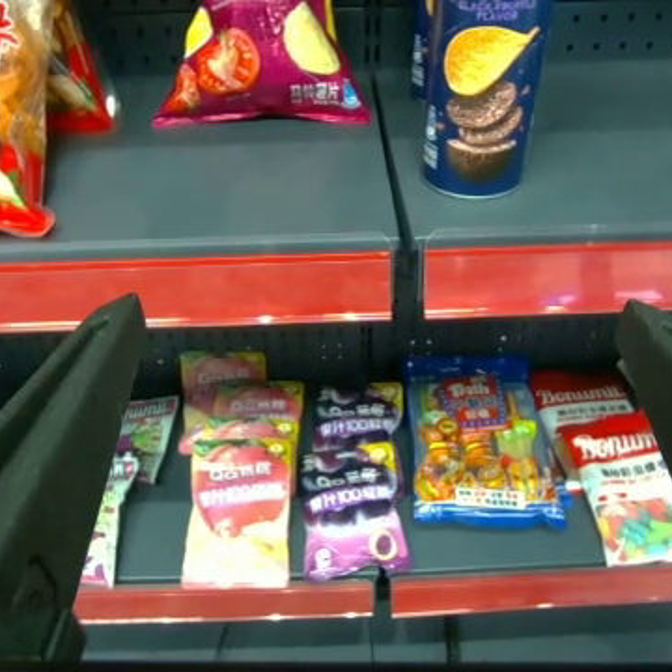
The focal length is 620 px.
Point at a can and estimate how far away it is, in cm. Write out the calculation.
Location: (491, 30)
Opposite edges: (427, 90), (535, 102)
Span in the image = √((535 − 427)² + (102 − 90)²) = 109 px
Real span ≈ 6.3 cm
Distance = focal length × real span ÷ span in the image = 620 × 6.3 ÷ 109 = 35.8 cm
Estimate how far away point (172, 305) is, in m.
0.351
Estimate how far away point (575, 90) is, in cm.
53.0
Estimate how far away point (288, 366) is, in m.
0.810
